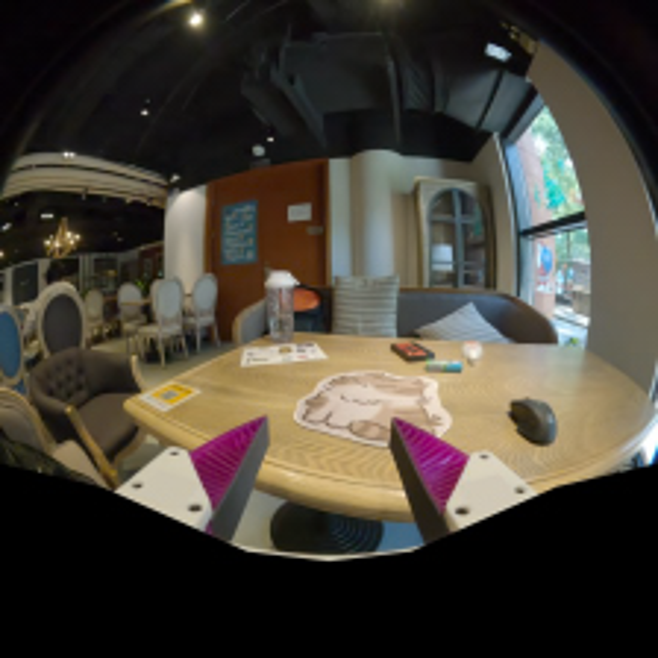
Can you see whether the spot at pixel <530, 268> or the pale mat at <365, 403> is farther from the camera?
I'd go with the spot at pixel <530, 268>.
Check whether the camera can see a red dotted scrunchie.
nope
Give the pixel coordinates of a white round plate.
I can't see the white round plate here.
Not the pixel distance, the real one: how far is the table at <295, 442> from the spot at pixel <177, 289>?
2.92 m or so.
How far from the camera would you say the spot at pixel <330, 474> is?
It's about 0.25 m away.
